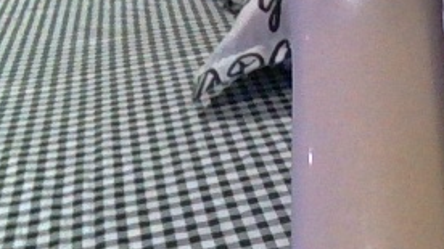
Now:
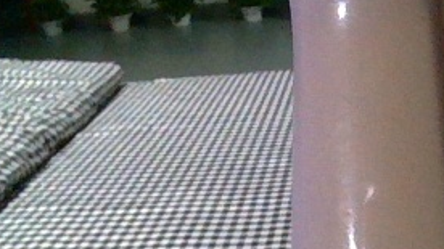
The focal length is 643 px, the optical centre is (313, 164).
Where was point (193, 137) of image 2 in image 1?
out of view
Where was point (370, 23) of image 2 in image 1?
moved
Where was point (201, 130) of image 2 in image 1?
out of view
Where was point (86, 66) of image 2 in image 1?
out of view
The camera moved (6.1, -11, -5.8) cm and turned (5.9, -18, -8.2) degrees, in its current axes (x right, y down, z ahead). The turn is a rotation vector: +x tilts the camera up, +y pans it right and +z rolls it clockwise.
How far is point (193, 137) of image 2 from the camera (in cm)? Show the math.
Match in image 1: out of view, so can't triangulate
Estimated depth ≈ 130.1 cm
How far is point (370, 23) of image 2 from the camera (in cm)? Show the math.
Match in image 1: it moved, so can't triangulate
Estimated depth ≈ 9.2 cm
